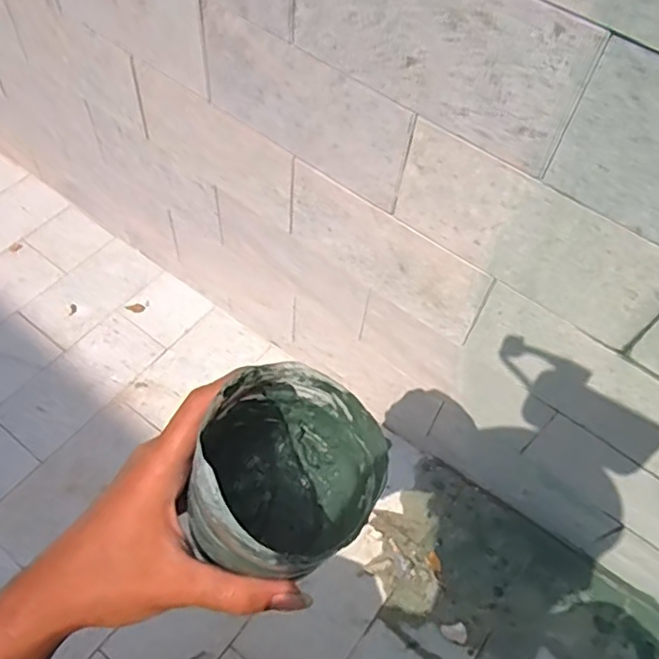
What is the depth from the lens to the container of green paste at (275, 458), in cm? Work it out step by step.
Edges: (287, 362), (287, 579)
Real size across the view ≈ 10.6 cm
Size in the image = 579 − 362 = 217 px
Focal length ≈ 620 px
Distance from the camera = focal length × real size / size in the image = 620 × 10.6 / 217 = 30.3 cm
